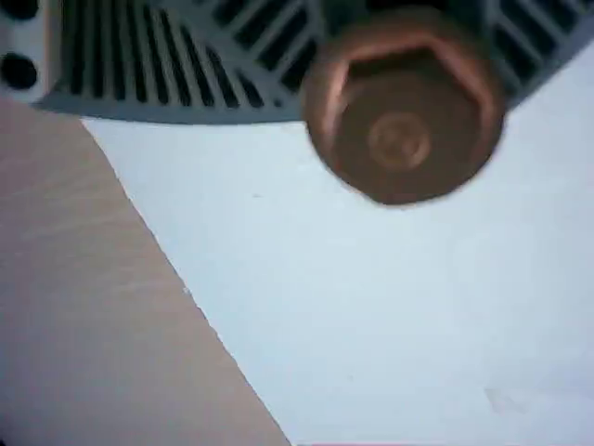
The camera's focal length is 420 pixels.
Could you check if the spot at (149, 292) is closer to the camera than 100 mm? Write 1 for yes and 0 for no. 0
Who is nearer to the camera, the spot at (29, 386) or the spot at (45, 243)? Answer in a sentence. That would be the spot at (29, 386).
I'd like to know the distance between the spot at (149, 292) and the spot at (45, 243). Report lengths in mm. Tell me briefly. Close to 63 mm.
